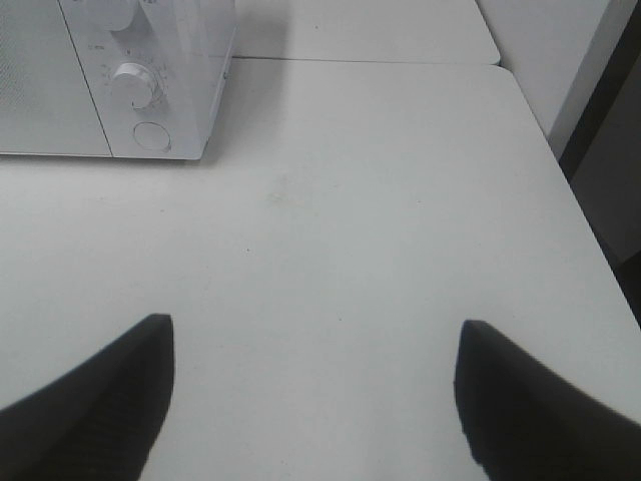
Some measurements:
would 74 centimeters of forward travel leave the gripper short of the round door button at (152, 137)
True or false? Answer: false
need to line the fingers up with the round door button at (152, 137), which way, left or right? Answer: left
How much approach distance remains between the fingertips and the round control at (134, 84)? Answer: ~357 millimeters
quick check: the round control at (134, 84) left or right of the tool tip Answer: left
